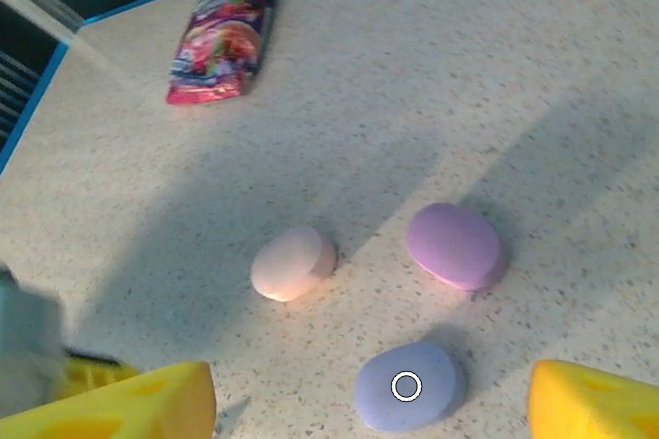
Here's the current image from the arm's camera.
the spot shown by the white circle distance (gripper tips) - 17.4 cm
